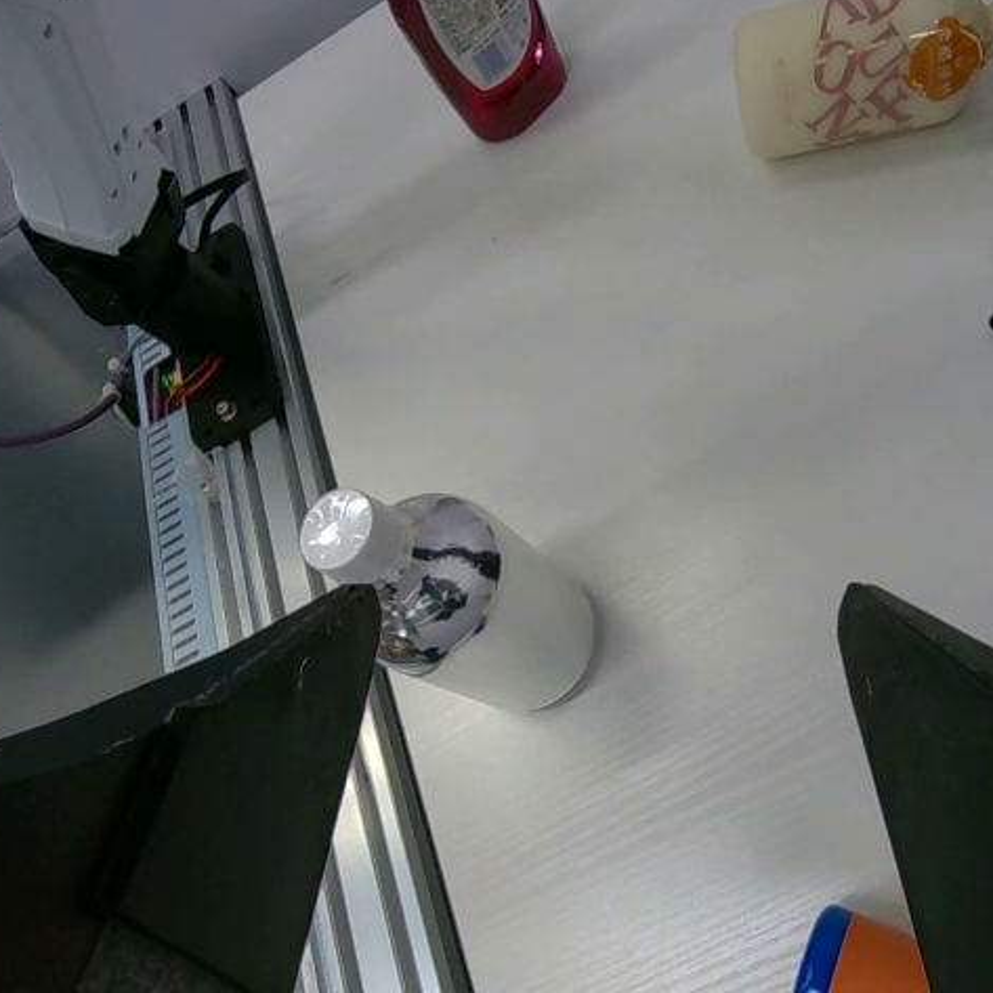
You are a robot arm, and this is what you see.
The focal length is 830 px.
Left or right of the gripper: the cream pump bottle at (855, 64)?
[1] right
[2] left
1
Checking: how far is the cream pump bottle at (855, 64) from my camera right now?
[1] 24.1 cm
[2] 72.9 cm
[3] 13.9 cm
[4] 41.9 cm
4
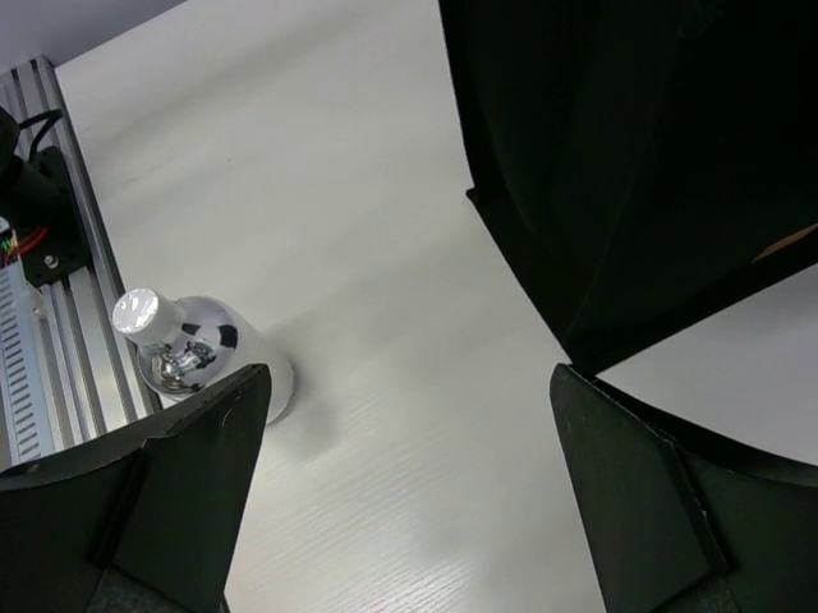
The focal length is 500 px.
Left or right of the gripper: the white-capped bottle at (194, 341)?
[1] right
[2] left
2
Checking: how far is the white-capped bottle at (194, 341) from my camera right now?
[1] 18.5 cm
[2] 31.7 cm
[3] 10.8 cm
2
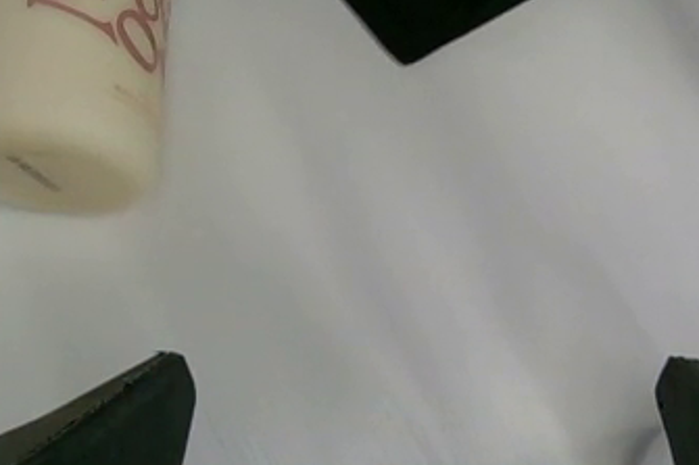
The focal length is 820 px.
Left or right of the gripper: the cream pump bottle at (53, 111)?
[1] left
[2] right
1
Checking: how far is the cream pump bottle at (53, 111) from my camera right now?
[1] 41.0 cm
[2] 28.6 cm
2
